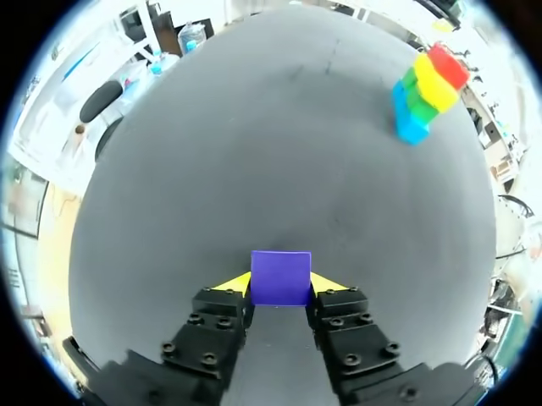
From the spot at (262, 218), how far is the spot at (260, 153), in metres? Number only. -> 0.05
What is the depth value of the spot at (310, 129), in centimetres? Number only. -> 15
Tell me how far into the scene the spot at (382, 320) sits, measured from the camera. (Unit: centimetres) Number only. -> 11
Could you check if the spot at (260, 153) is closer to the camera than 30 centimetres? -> Yes
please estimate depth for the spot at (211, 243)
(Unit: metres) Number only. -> 0.12
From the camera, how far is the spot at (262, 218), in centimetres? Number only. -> 12
